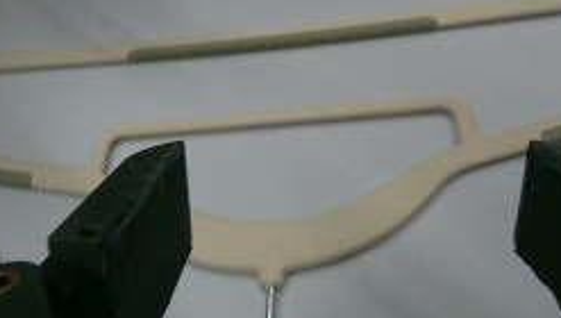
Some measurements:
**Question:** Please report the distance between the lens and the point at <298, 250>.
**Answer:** roughly 16.7 centimeters

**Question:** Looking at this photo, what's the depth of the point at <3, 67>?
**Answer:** roughly 25.7 centimeters

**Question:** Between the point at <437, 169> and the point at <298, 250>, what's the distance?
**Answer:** roughly 5.8 centimeters

